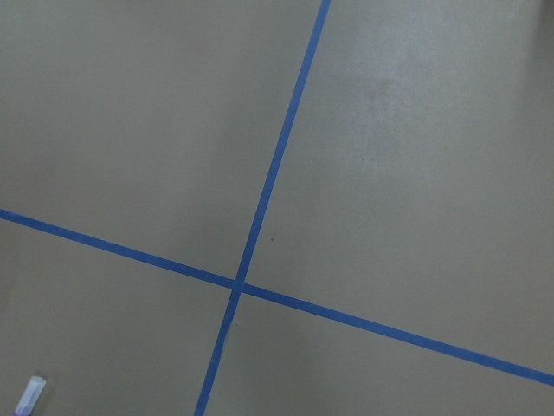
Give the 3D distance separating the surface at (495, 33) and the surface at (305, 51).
Somewhere around 212mm.

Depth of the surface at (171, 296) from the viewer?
That's 427mm.

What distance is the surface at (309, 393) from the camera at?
I'd estimate 406mm.

